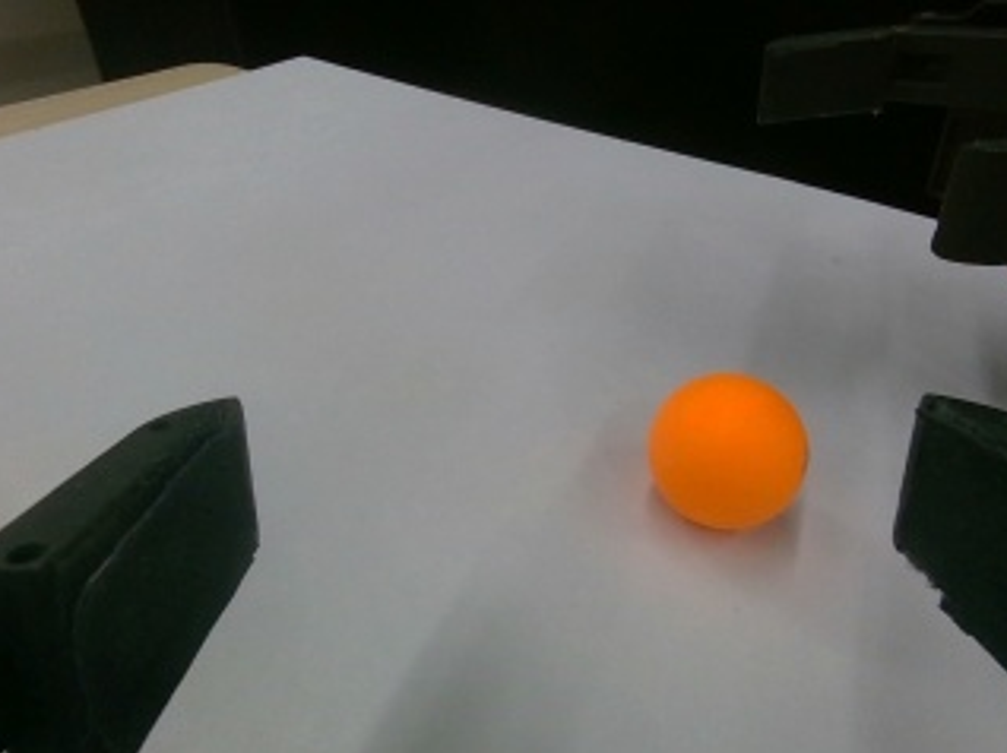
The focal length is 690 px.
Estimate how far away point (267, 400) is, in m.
0.21
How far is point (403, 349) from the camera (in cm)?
23.7
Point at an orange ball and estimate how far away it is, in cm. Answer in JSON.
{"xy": [729, 435], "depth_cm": 16.5}
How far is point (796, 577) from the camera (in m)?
0.18
